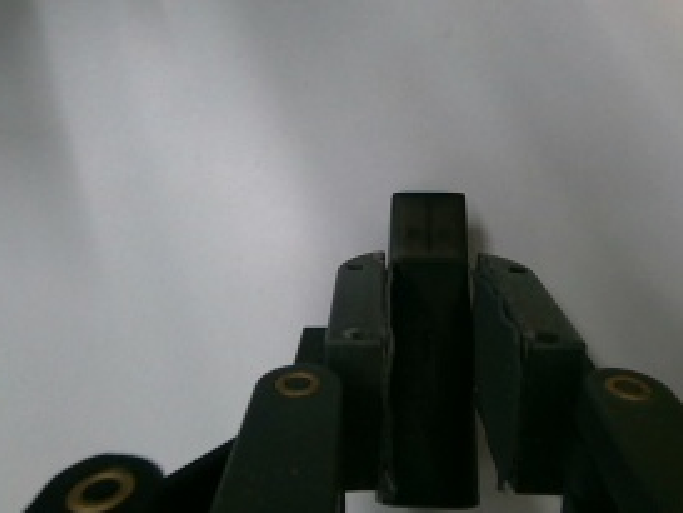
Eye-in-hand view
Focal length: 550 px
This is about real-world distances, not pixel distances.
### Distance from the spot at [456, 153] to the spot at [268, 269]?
5.3 cm.

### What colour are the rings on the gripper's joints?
The rings are a brassy gold colour.

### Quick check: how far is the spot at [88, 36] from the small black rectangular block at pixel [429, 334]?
13.4 cm.

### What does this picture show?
A dark gripper with two jaws has a black rectangular object between them, above a plain pale grey surface.

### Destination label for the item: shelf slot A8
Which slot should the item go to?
Slot A8

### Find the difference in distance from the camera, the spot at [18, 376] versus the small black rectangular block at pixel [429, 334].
4.1 cm.

